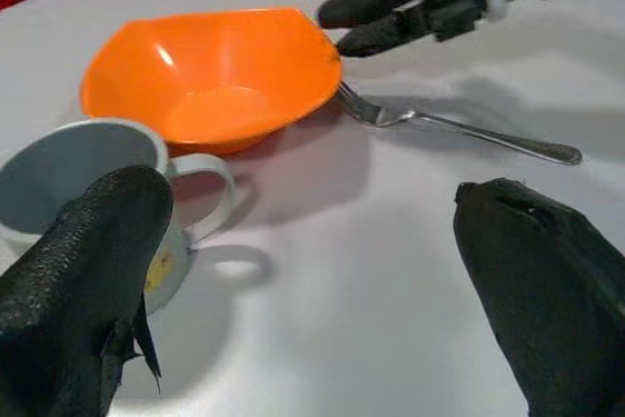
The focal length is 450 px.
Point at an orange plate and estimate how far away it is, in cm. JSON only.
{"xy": [216, 80], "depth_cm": 39.2}
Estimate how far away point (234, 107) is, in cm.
37.0
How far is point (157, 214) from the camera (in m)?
0.092
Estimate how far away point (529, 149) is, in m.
0.317
